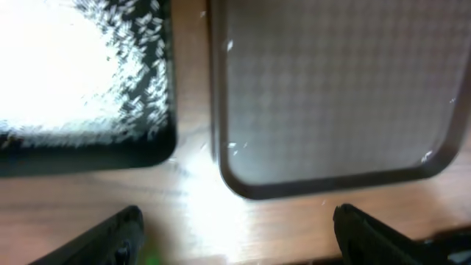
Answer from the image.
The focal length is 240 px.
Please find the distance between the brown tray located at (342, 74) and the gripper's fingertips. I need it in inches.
8
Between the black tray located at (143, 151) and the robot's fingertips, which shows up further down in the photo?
The robot's fingertips
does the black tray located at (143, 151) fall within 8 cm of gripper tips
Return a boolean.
False
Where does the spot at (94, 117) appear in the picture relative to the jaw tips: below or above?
Above
